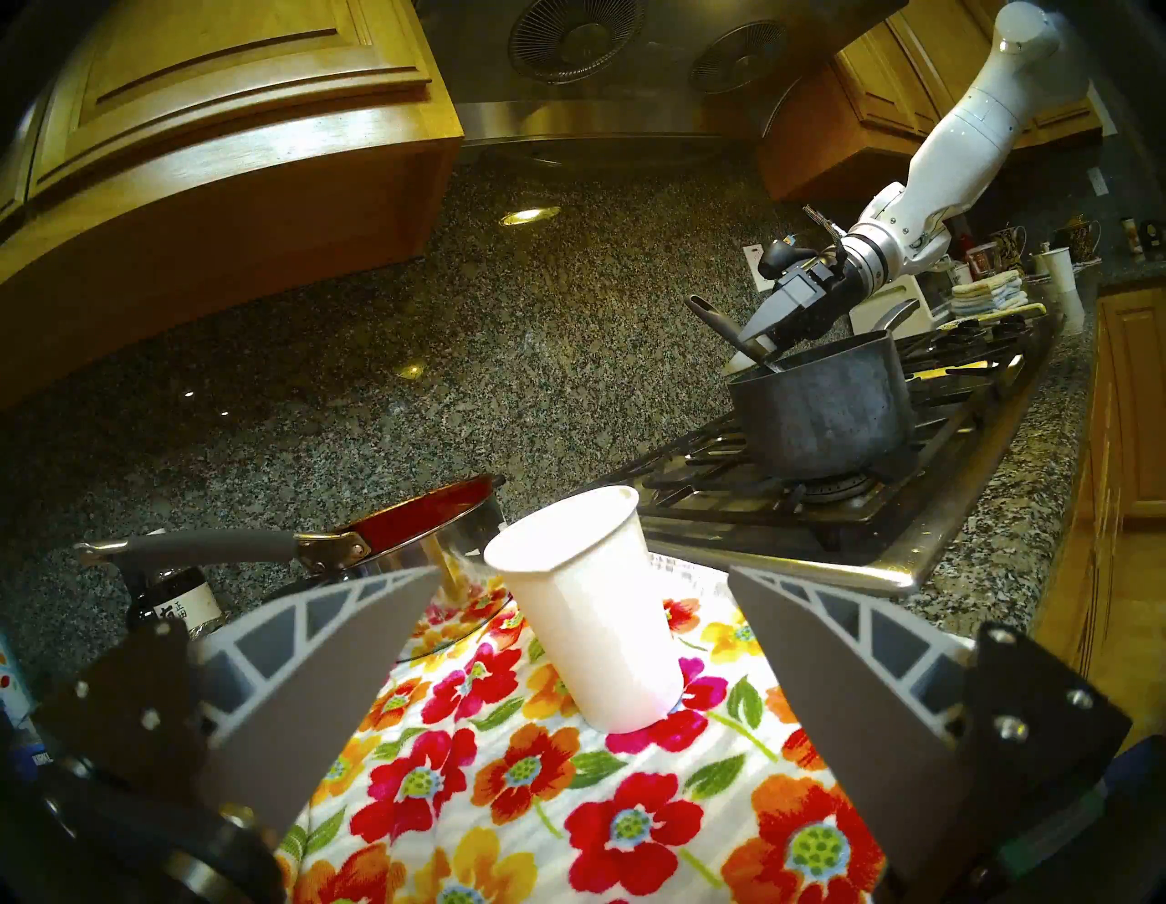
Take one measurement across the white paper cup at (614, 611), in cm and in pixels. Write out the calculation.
True span ~ 12.6 cm
Endpoints: (548, 506), (673, 705)
Span in pixels = sqrt((673 - 548)**2 + (705 - 506)**2) = 235 px
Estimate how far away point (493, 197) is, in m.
0.720
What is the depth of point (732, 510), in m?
0.403
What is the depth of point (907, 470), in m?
0.299
